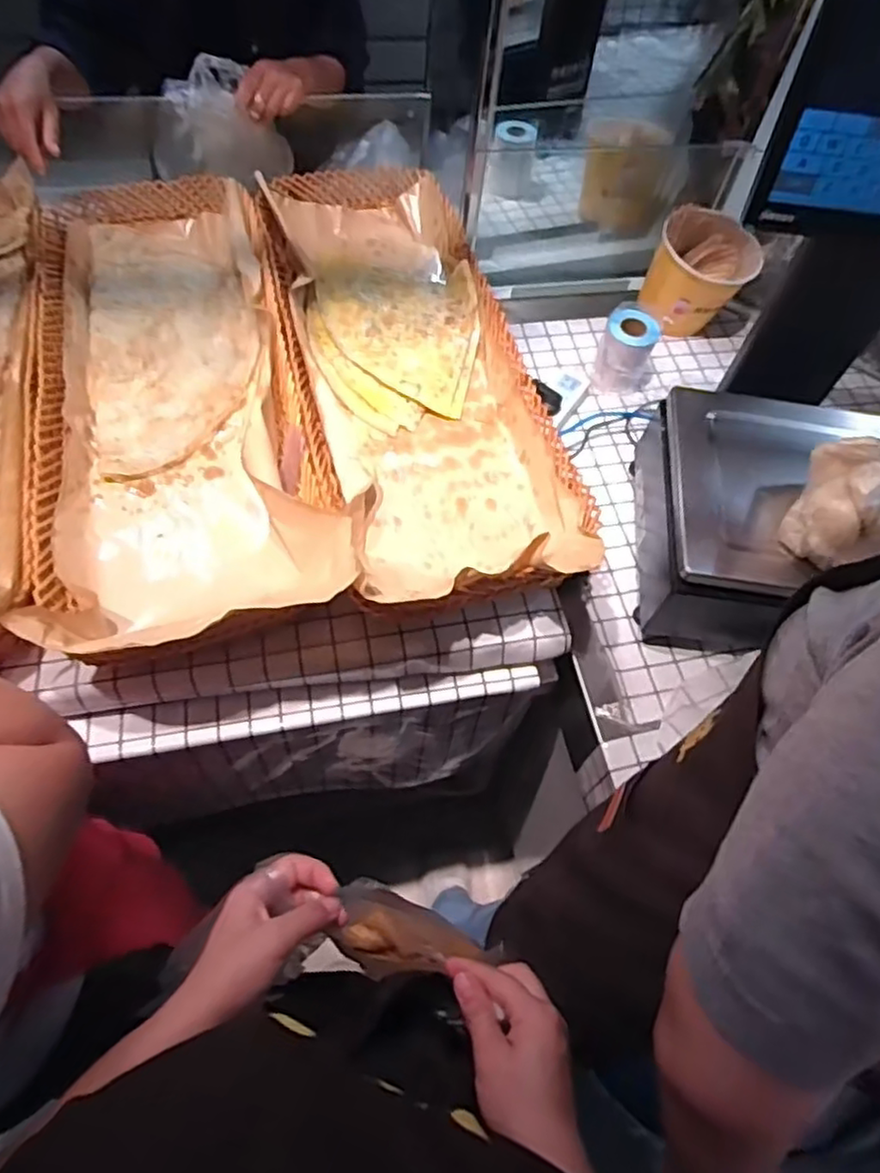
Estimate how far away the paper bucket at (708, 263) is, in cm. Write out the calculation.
Endpoints: (644, 311), (738, 222)
True span: about 22.0 cm
Span in the image = sqrt((738 - 644)^2 + (311 - 222)^2) = 129 px
Focal length: about 670 px
Depth = focal length * true span / span in the image = 670 * 22.0 / 129 = 114.3 cm
